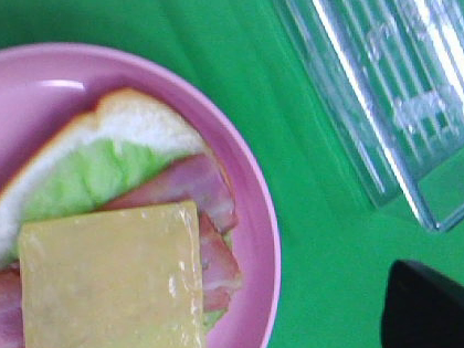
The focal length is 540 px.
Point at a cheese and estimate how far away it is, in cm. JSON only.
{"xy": [114, 294], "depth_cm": 25.2}
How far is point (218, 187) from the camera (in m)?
0.27
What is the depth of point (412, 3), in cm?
34.4
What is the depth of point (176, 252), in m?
0.26
